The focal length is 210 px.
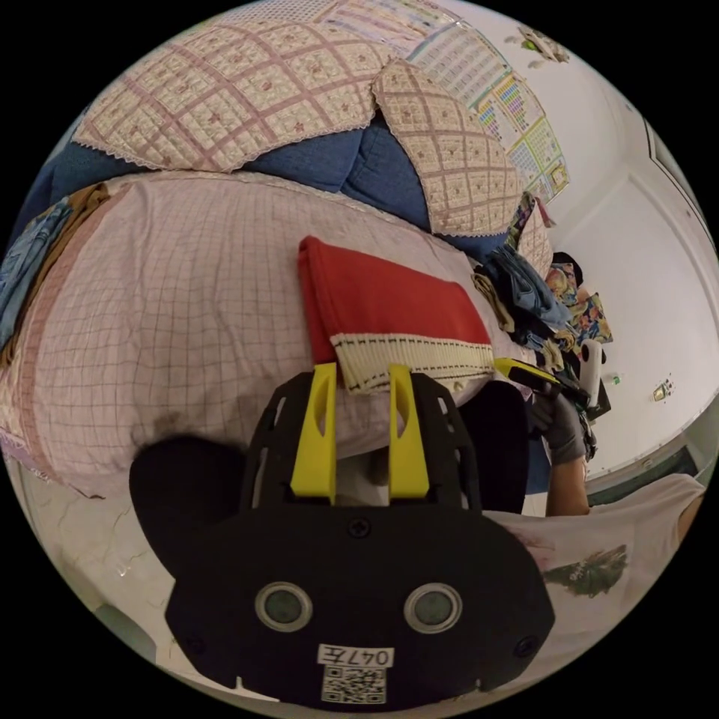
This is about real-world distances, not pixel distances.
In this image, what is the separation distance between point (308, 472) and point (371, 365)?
0.196 metres

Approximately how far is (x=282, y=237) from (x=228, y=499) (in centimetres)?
42.1

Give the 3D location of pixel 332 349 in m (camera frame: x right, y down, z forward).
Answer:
(-0.038, -0.019, 0.262)

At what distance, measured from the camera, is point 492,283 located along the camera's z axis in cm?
85.0

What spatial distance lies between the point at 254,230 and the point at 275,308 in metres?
0.198

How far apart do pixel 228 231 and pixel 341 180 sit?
535mm

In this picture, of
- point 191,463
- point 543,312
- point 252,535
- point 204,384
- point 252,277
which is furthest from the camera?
point 543,312

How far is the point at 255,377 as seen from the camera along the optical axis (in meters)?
0.218

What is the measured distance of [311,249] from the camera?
1.001 feet

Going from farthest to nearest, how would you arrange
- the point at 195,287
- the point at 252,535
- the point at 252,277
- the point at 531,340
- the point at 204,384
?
the point at 531,340
the point at 252,277
the point at 195,287
the point at 204,384
the point at 252,535

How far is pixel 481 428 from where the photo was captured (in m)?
0.484

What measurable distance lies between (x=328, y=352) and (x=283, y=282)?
0.140m

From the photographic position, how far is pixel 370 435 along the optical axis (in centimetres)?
30.4

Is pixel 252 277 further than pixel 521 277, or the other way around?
pixel 521 277

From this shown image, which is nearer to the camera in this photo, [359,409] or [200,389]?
[200,389]

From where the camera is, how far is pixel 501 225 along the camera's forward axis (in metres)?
0.911

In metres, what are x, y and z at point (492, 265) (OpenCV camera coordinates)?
(0.651, -0.494, 0.870)

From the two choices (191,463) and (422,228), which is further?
(422,228)

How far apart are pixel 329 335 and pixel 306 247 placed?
0.178 m

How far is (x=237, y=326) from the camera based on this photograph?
22.9 cm

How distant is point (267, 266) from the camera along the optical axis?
0.295 meters

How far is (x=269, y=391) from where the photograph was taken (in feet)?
0.732

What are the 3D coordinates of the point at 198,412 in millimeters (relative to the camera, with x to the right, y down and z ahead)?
(-165, 48, 170)
